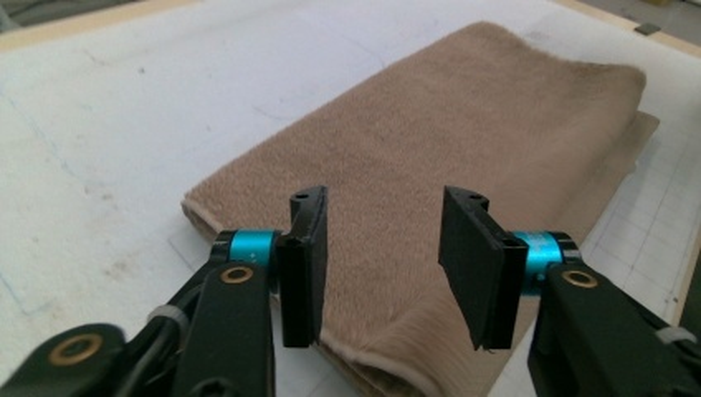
Work out which of the spot at pixel (352, 123) and the spot at pixel (177, 45) is closer to the camera.
The spot at pixel (352, 123).
Estimate the camera's range to the spot at pixel (364, 265).
0.205 metres.
Tell me: the spot at pixel (308, 65) or the spot at pixel (647, 280), which is nearer the camera?
The spot at pixel (647, 280).
